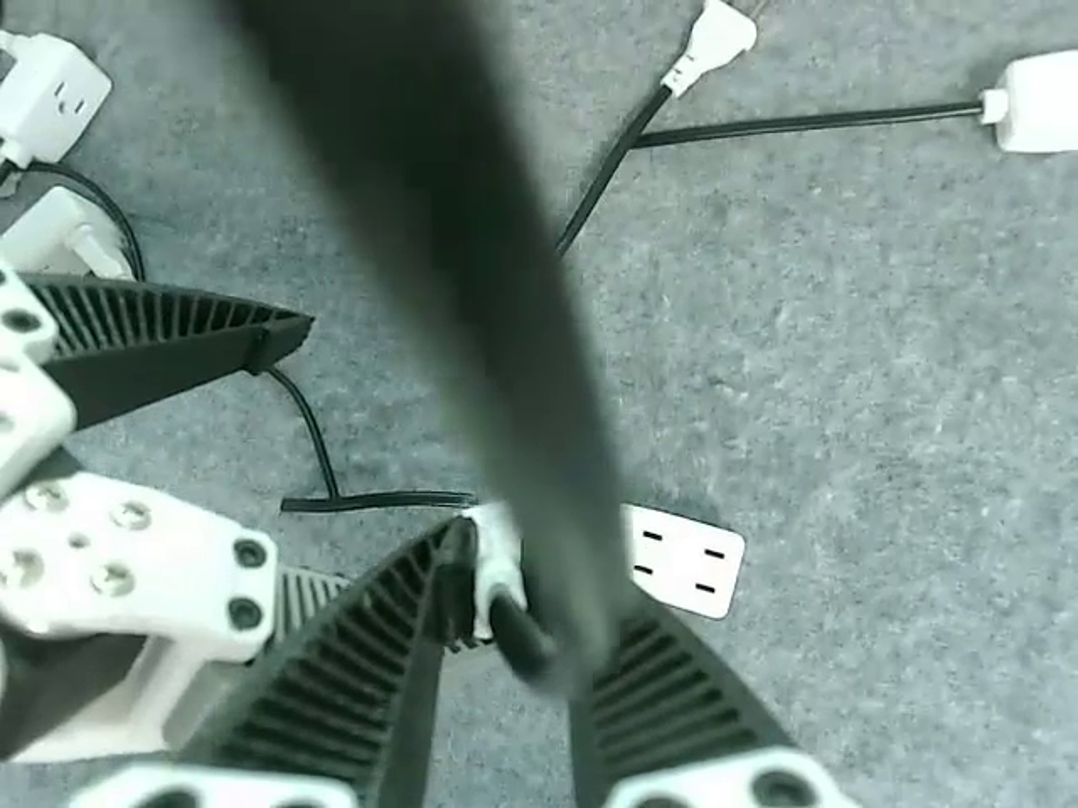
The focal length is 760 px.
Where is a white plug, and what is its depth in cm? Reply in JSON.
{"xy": [54, 91], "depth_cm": 32.6}
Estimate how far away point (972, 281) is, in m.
0.274
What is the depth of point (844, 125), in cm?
29.0
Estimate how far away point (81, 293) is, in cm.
14.4
